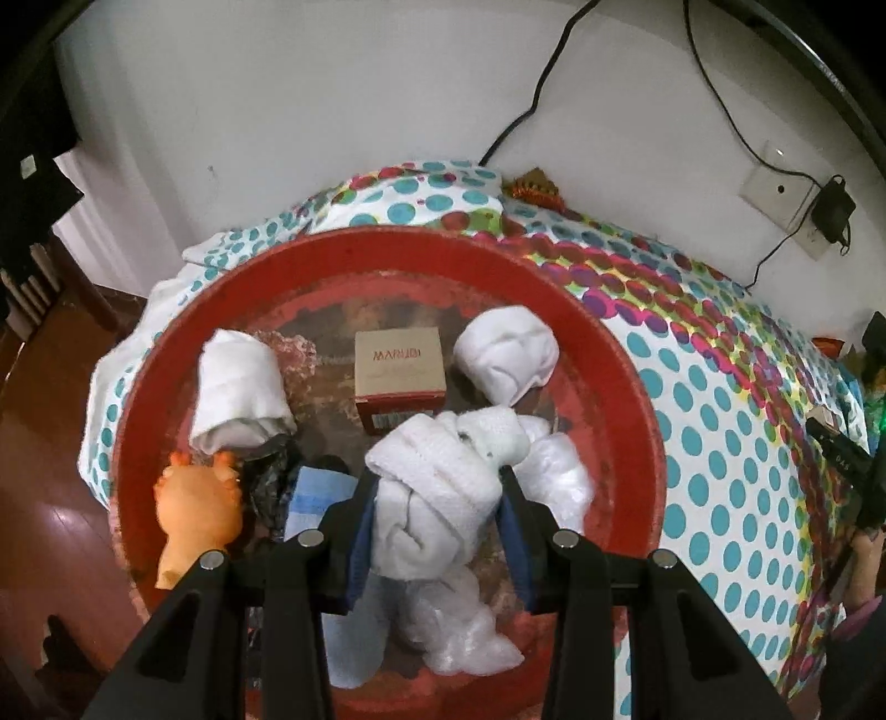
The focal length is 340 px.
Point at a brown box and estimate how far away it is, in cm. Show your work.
Position in the image: (399, 368)
Endpoints: (355, 384), (445, 377)
Size in the image = sqrt((445 - 355)^2 + (384 - 377)^2) = 90 px
Physical size ≈ 4.4 cm
Depth = focal length * physical size / size in the image = 340 * 4.4 / 90 = 16.6 cm
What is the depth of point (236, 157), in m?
0.366
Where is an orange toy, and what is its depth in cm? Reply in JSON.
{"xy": [194, 515], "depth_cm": 12.3}
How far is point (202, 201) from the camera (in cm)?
45.1
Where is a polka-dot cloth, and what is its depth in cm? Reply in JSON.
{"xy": [720, 443], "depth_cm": 20.2}
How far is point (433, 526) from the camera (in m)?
0.097
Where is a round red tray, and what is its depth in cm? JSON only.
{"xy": [183, 332], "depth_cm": 18.3}
